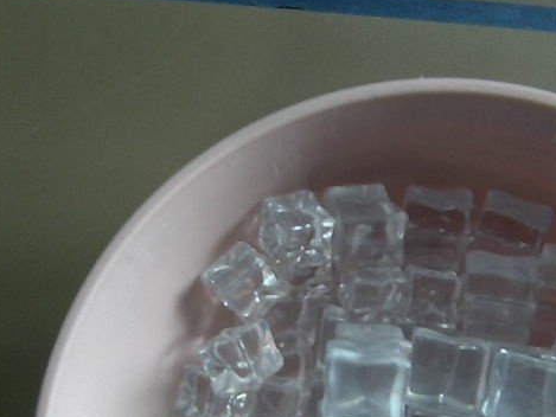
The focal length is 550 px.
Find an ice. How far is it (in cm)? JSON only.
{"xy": [240, 277], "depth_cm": 17.9}
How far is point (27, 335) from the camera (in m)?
0.237
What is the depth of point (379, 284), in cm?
17.9
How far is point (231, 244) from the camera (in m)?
0.178
